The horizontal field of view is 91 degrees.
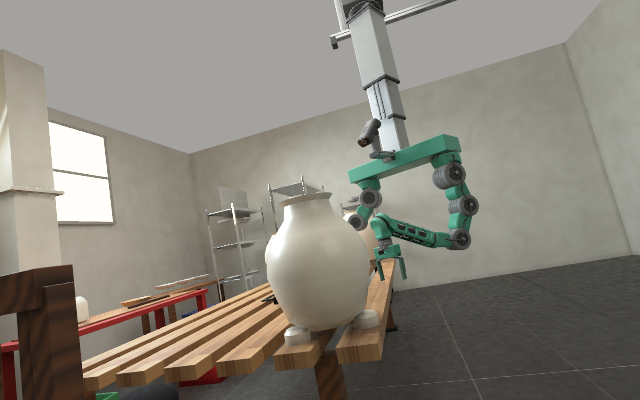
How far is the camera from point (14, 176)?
266.4 cm

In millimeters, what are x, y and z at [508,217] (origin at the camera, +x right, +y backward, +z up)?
(2918, -4901, -271)

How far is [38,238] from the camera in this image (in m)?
2.73

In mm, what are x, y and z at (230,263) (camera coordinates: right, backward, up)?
(-1702, -6021, -1207)

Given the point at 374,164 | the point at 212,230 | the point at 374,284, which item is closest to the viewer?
the point at 374,164

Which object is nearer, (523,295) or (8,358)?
(8,358)

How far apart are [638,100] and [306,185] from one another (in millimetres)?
4141

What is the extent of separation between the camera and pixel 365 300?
1.14 m

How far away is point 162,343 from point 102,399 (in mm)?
894

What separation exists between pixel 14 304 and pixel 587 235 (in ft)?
19.80

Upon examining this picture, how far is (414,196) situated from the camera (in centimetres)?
527.5

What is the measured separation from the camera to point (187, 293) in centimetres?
333.6

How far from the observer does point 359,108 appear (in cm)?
562.4

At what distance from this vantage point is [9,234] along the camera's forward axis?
8.551ft

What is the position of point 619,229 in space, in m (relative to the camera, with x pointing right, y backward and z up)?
(4.289, -4.535, -0.422)

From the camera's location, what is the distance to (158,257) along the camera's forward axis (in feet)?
16.55

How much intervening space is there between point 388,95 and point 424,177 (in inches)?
150.96

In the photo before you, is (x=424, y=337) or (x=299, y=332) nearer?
(x=299, y=332)

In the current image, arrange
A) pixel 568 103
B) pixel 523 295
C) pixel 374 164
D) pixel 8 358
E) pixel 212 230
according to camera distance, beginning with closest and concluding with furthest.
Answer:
pixel 374 164
pixel 8 358
pixel 523 295
pixel 568 103
pixel 212 230

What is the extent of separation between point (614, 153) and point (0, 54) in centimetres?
710.9

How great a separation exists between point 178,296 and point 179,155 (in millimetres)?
3699

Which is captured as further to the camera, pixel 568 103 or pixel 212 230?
pixel 212 230

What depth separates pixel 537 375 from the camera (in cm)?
191.5
